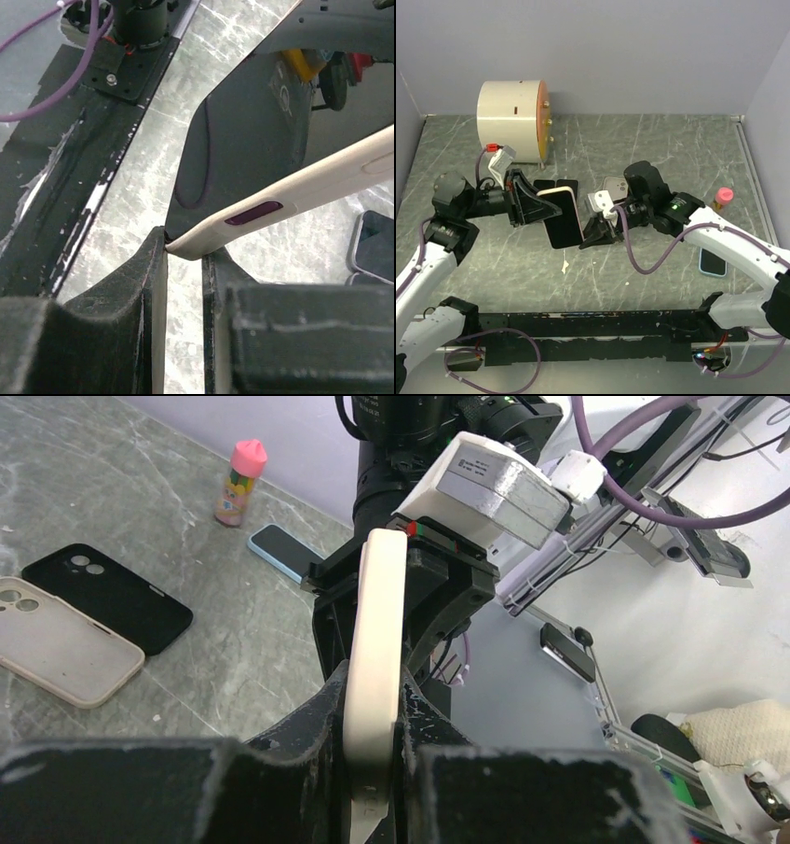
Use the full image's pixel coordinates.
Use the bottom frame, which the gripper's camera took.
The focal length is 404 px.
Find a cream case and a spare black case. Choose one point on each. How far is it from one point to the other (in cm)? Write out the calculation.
Cream case: pixel (65, 652), depth ≈ 37.5 cm
Spare black case: pixel (109, 596), depth ≈ 43.0 cm
Offset in the image plane ≈ 5.6 cm
Depth offset = 43.0 − 37.5 = 5.5 cm
Total distance = √(offset in the image plane² + depth offset²) = √(5.6² + 5.5²) = 7.8 cm
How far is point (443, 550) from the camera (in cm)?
20.2
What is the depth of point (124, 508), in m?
0.521
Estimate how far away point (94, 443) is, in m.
0.564
